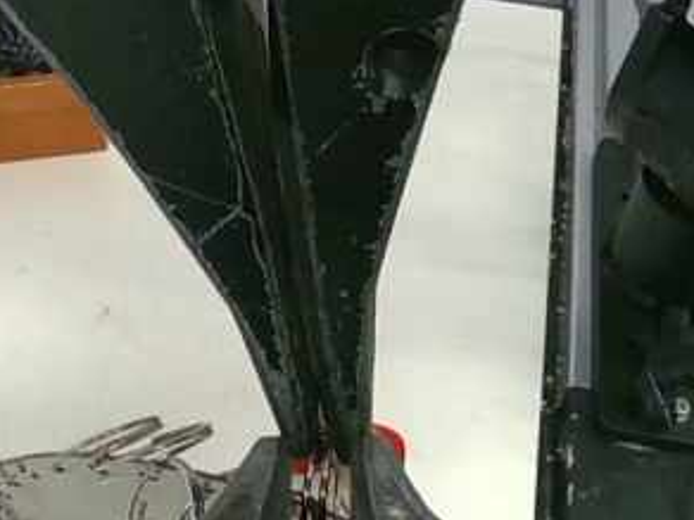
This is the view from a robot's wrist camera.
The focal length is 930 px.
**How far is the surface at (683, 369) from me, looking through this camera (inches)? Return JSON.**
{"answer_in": 16}

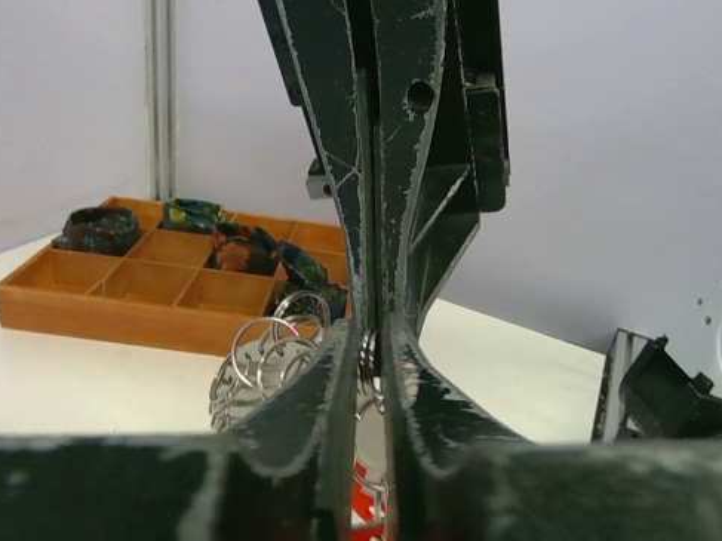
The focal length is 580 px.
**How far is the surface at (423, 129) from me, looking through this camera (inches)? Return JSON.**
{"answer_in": 6}

